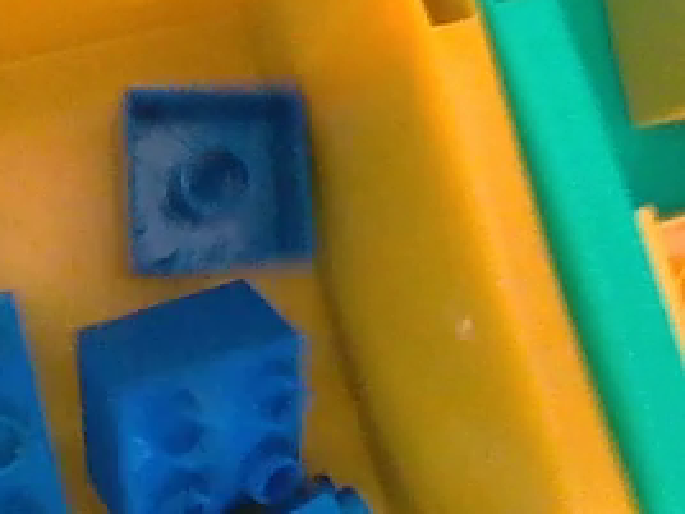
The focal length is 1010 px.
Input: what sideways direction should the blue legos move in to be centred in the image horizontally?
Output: Right.
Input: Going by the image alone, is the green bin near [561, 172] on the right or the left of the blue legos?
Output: Right.
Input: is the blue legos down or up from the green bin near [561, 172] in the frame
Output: Down.
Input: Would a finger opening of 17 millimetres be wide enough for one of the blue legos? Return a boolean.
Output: False
